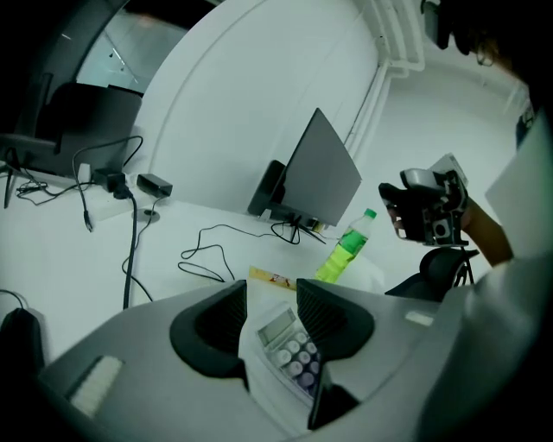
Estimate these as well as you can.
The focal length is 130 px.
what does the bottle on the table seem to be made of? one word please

plastic

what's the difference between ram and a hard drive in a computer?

ram holds data temporarily while the computer is running, while a hard drive keeps it even when the power is off.

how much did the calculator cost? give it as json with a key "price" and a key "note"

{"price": null, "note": "can't tell the price from the photo"}

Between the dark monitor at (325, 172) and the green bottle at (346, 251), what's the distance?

about 34.5 cm

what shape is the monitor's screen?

the monitor's screen is a flat rectangle.

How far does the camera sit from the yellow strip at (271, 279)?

about 25.2 cm

